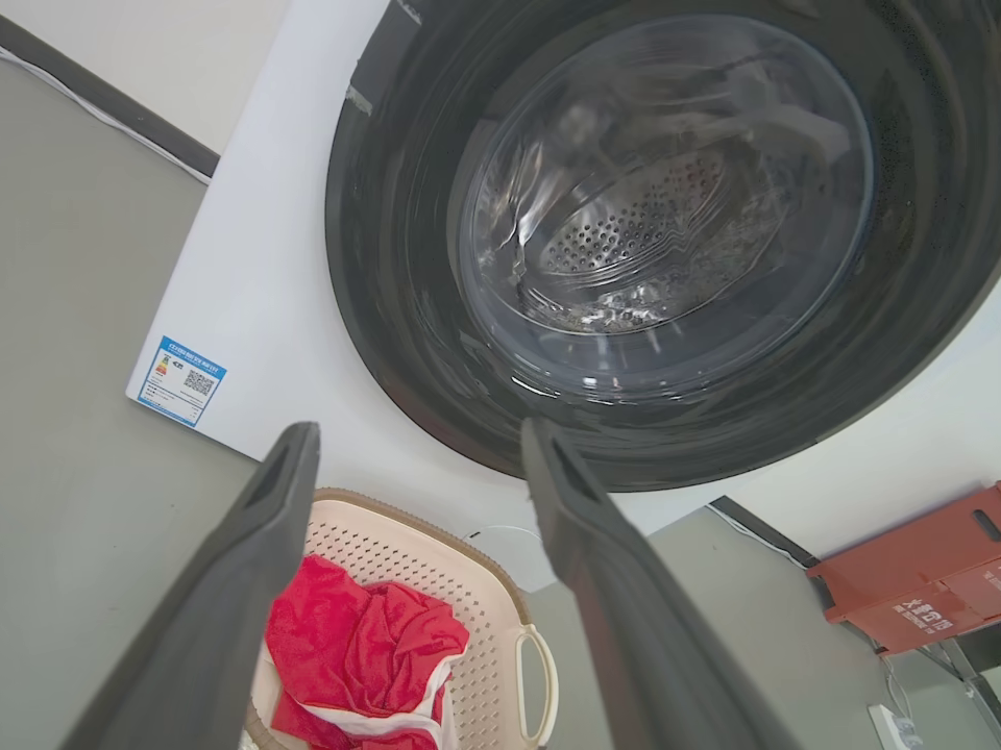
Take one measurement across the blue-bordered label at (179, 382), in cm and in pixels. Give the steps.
True size ~ 7.2 cm
Endpoints: (150, 367), (211, 398)
Apparent size = sqrt((211 - 150)**2 + (398 - 367)**2) = 68 px
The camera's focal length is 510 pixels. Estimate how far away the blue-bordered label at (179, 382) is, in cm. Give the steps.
Depth = focal length * true size / apparent size = 510 * 7.2 / 68 = 54.0 cm
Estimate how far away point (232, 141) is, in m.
0.384
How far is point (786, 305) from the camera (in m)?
0.415
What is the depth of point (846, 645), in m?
1.250
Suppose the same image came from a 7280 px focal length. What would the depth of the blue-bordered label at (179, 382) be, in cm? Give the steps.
Depth = focal length * true size / apparent size = 7280 * 7.2 / 68 = 770.8 cm
